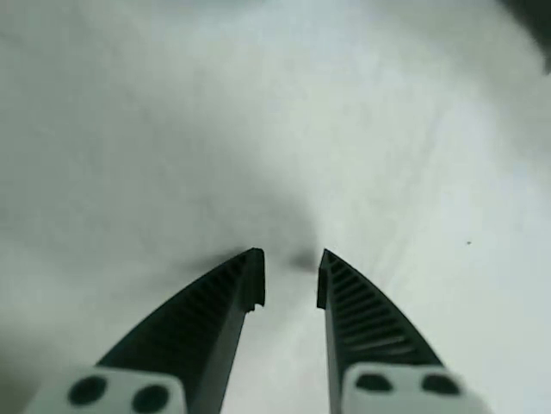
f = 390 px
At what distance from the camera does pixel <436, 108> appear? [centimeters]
12.2 cm
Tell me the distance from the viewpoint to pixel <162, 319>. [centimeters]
9.5 cm
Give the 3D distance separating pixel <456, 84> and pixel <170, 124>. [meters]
0.088 m
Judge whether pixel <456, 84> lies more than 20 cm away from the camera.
no
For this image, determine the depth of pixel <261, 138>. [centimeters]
11.6 cm
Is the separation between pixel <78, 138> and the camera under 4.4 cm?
no
